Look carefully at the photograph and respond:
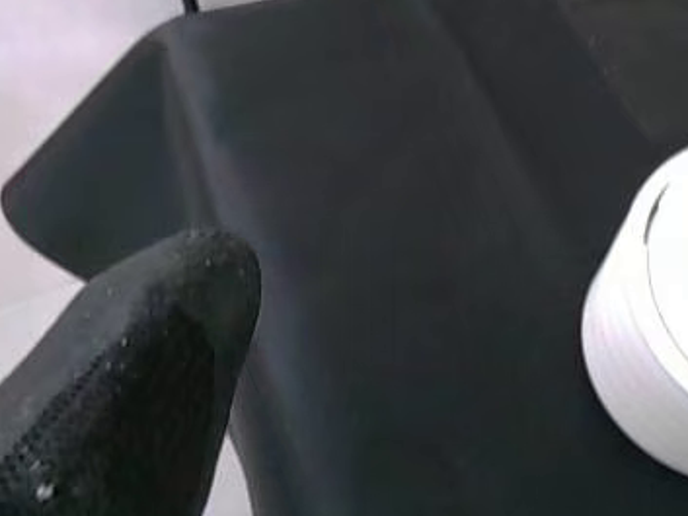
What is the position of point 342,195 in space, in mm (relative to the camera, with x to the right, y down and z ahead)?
(0, -26, 337)

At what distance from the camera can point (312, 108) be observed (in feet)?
1.196

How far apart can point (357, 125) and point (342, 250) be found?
67 millimetres

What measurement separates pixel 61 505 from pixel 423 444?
0.219m

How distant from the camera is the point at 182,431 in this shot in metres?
0.080

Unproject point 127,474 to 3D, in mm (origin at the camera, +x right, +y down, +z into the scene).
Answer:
(-19, 19, 73)

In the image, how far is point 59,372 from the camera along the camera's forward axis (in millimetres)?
70

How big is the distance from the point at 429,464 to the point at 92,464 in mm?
215

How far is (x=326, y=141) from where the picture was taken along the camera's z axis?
1.160 feet

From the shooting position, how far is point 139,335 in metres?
0.073

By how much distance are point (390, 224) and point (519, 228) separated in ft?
0.174

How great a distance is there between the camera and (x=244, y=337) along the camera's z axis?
9.6cm

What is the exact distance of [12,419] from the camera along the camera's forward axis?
66 millimetres

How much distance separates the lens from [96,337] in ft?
0.237

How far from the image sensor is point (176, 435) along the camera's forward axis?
0.079 metres

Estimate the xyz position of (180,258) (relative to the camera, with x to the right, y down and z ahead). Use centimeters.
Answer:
(-1.7, 0.0, 8.5)
